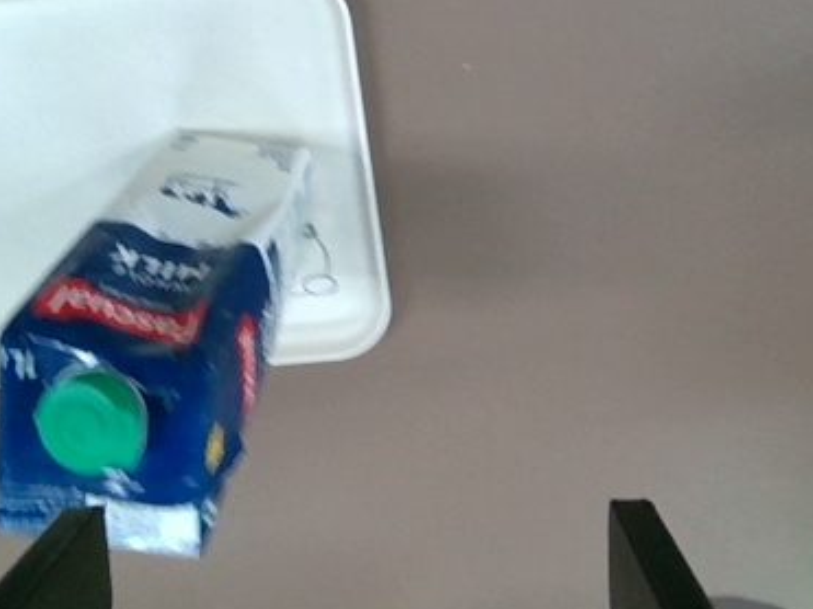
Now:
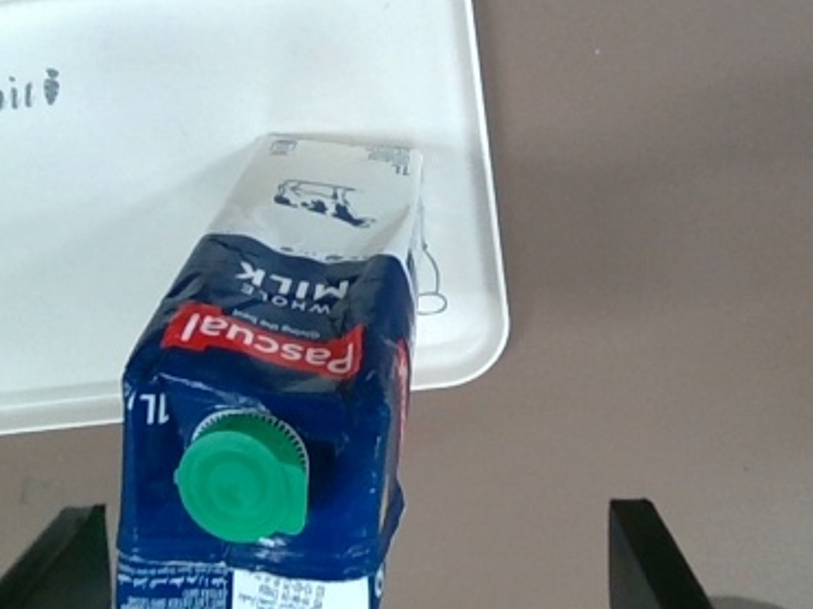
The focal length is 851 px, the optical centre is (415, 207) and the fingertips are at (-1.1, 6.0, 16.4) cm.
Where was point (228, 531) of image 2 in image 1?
[77, 464]
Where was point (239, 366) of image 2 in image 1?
[96, 333]
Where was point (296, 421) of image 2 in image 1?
[136, 378]
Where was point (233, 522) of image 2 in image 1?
[80, 457]
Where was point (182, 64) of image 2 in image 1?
[98, 66]
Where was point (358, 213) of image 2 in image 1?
[234, 205]
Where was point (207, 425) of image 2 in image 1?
[64, 380]
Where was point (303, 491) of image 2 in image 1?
[139, 434]
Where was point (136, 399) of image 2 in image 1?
[10, 359]
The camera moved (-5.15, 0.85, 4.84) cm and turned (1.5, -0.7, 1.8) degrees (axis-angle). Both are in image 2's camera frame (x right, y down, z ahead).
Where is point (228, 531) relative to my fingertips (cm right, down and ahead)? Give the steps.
In image 1: (77, 464)
Lens distortion: small
With the camera's turn undone = (77, 464) rotated by (-1.5, 0.7, -1.8) degrees = (95, 498)
Disparity in x = 95 - 228 = -133 px
Pixels from centre = 95 - 415 = -320 px
Depth = (focal length · move right - pixels from centre · move ahead) / disparity = (851 · (-5.15) - (-320) · 4.84) / (-133) = (-4382.65 - (-1548.8)) / (-133) = -2833.85 / (-133) = 21.3 cm
Right of the camera = (x - centre x) · depth / focal length = (228 - 415) · 21.3 / 851 = -4.7 cm
Down from the camera = (y - centre y) · depth / focal length = (531 - 207) · 21.3 / 851 = 8.1 cm
Offset = (right, down, depth) - fingertips = (-4.7, 8.1, 21.3) - (-1.1, 6.0, 16.4) = (-3.6, 2.1, 4.9) cm
Between the fingers? no
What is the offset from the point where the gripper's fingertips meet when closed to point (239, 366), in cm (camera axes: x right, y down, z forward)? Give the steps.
In image 1: (96, 333)
Lens distortion: small
With the camera's turn undone = (96, 333) rotated by (-1.5, 0.7, -1.8) degrees = (111, 365)
Disparity in x = 111 - 239 = -128 px
Pixels from centre = 111 - 415 = -304 px
Depth = (focal length · move right - pixels from centre · move ahead) / disparity = (851 · (-5.15) - (-304) · 4.84) / (-128) = (-4382.65 - (-1471.36)) / (-128) = -2911.29 / (-128) = 22.7 cm
Right of the camera = (x - centre x) · depth / focal length = (239 - 415) · 22.7 / 851 = -4.7 cm
Down from the camera = (y - centre y) · depth / focal length = (366 - 207) · 22.7 / 851 = 4.2 cm
Offset = (right, down, depth) - fingertips = (-4.7, 4.2, 22.7) - (-1.1, 6.0, 16.4) = (-3.6, -1.8, 6.3) cm
Between the fingers? no
